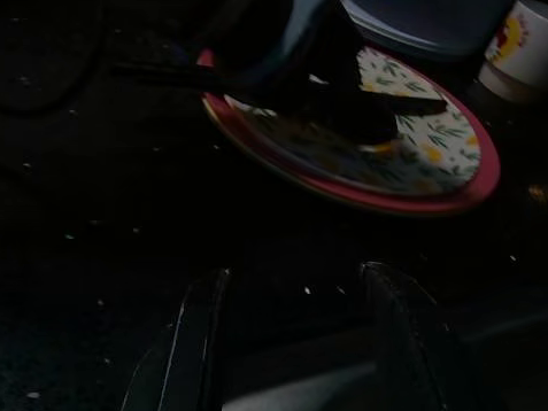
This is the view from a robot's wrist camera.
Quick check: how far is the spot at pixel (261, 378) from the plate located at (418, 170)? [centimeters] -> It's about 16.7 cm.
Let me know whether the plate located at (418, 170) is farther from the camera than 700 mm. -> no
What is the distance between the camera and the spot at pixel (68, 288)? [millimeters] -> 189 mm from the camera.
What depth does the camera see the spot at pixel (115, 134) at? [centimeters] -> Its depth is about 26.6 cm.
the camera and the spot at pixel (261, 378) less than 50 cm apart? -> yes
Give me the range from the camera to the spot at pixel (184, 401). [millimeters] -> The camera is 68 mm from the spot at pixel (184, 401).
